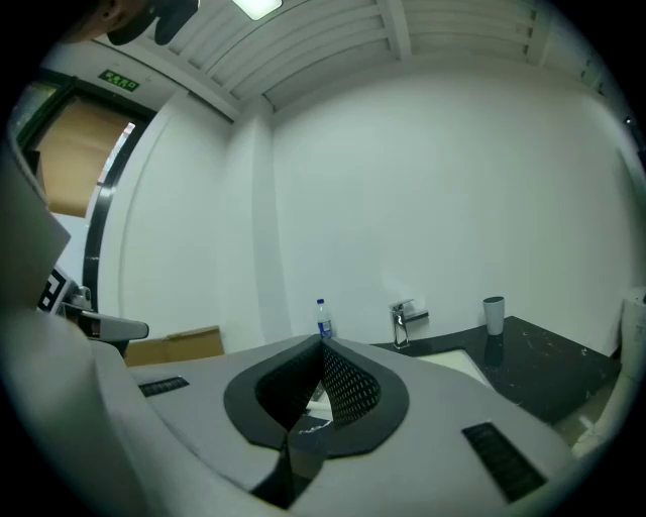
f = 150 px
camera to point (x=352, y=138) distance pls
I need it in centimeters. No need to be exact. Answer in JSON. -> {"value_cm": 81}
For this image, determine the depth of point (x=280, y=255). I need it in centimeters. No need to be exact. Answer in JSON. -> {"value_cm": 91}
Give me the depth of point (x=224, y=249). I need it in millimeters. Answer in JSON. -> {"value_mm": 834}
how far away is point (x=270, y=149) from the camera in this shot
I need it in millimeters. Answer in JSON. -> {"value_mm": 1026}
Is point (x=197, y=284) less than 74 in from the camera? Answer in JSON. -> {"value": true}
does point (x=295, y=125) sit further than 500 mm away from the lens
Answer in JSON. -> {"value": true}
